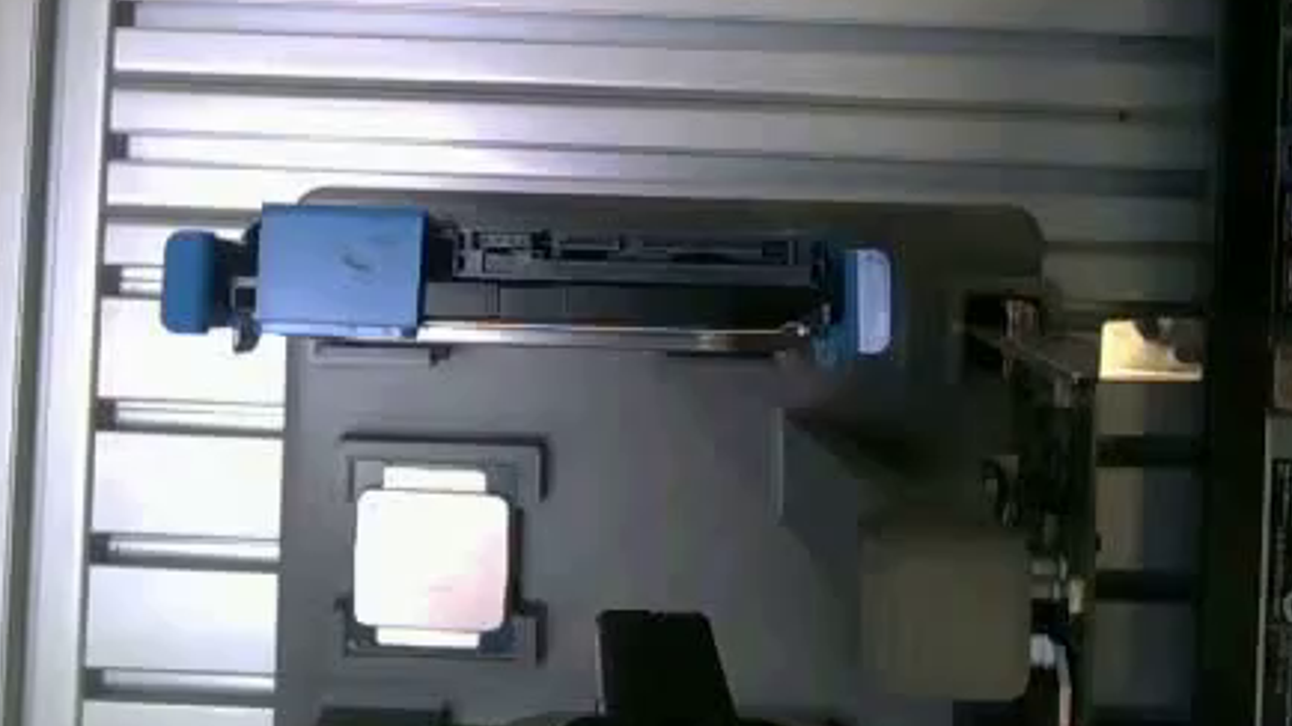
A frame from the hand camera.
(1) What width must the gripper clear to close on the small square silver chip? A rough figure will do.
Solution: 0.04 m
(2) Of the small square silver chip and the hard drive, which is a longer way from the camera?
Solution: the small square silver chip
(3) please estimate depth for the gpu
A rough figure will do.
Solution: 0.28 m
